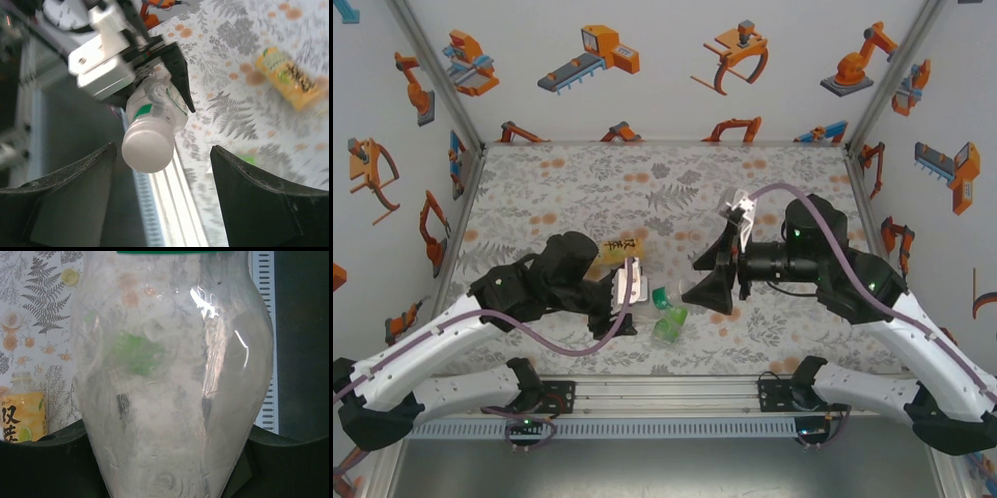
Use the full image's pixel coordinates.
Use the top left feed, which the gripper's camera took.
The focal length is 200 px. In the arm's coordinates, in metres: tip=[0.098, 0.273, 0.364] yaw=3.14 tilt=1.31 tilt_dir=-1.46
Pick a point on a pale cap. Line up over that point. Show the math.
Pale cap: pixel (148, 146)
Where the gripper would land: (163, 148)
Gap right in the image ≈ -0.011 m
Gap up in the image ≈ 0.002 m
Image right, in the arm's axes = (cos(yaw), sin(yaw)) = (cos(3.14), sin(3.14)) = (-1.000, 0.002)
Image up, in the arm's axes = (-sin(yaw), cos(yaw)) = (-0.002, -1.000)
Move = gap right * image right + gap up * image up = -0.011 * (-1.000, 0.002) + 0.002 * (-0.002, -1.000) = (0.011, -0.002) m
Goal = tip + move = (0.098, 0.273) + (0.011, -0.002) = (0.109, 0.271) m
Distance to move = sqrt(0.011^2 + (-0.002)^2) = 0.011 m
Already lined up (within 0.02 m)? 0.011 < 0.02, so yes
